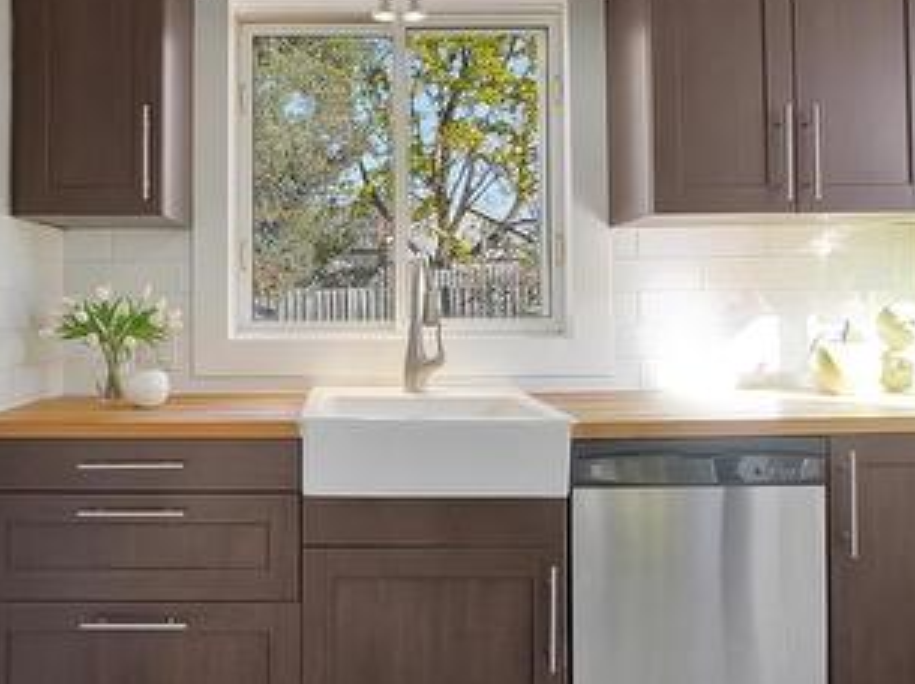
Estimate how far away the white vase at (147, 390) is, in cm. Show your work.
Endpoints: (123, 388), (170, 388)
Real size ≈ 12.3 cm
Size in the image = 170 − 123 = 47 px
Focal length ≈ 920 px
Distance from the camera = focal length × real size / size in the image = 920 × 12.3 / 47 = 240.8 cm
